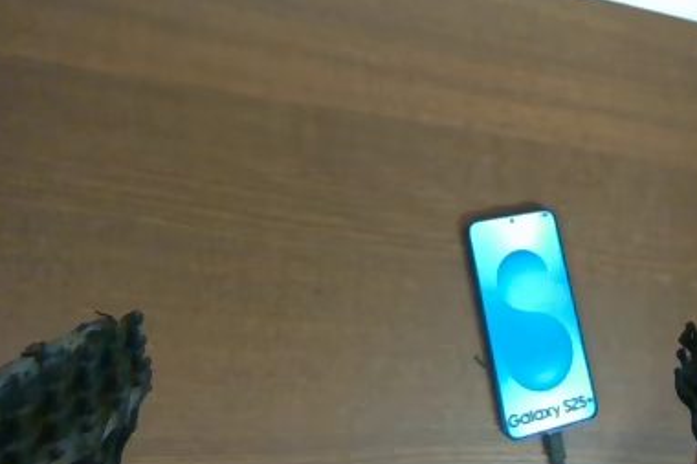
fingertips—the phone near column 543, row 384 distance, in centimeters?

~37.8cm

